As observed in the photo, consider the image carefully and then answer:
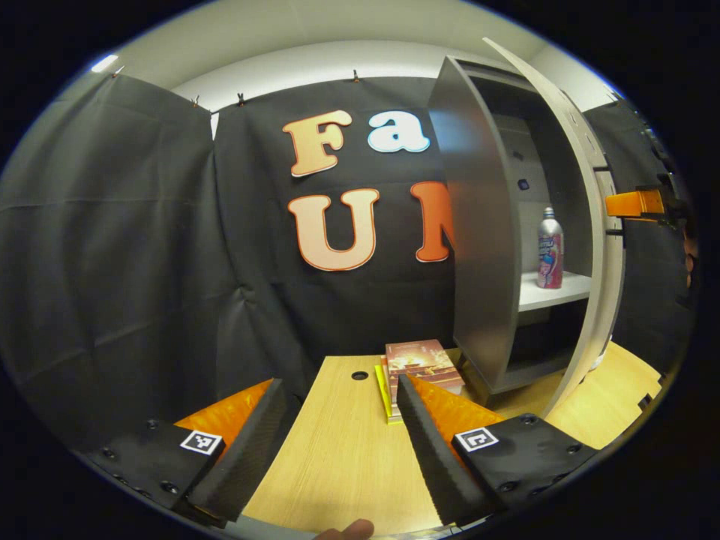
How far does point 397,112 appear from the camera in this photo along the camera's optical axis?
78.8cm

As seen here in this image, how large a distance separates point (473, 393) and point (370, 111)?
1.190m

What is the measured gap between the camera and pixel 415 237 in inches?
32.76

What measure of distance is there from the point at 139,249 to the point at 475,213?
34.26 inches

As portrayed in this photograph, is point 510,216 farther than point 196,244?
No

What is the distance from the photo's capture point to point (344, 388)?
66.7cm

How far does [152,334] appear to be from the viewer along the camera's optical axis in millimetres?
448

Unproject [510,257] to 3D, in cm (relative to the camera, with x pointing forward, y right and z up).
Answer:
(36.2, 26.2, 2.5)

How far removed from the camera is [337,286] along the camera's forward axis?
0.888 m

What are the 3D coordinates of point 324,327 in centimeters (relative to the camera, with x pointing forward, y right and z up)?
(93.0, -13.9, -25.8)

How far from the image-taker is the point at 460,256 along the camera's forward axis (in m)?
0.646

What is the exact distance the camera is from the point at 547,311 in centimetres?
61.7

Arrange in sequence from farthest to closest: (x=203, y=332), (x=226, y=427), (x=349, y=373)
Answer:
(x=349, y=373) > (x=203, y=332) > (x=226, y=427)

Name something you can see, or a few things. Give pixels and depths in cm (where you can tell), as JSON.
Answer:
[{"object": "white shelf", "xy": [553, 297]}, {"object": "cabinet door", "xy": [598, 247]}, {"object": "wooden table", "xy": [331, 457]}, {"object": "bottle", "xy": [550, 249], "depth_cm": 41.0}]

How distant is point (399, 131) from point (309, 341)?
41.13 inches

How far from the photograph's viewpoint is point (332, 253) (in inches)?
34.34

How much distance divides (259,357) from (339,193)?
2.511ft

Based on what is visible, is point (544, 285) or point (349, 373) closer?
point (544, 285)
